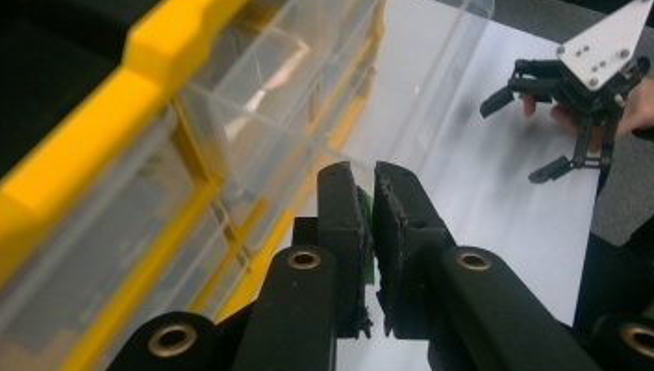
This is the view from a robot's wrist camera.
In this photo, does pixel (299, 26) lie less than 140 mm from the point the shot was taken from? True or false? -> false
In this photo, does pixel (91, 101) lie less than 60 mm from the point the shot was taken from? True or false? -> false
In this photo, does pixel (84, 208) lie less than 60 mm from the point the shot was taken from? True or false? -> false
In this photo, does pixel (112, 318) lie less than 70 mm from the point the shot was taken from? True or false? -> false
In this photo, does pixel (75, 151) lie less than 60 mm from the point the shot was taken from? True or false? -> false
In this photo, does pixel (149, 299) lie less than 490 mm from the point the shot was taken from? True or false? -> true
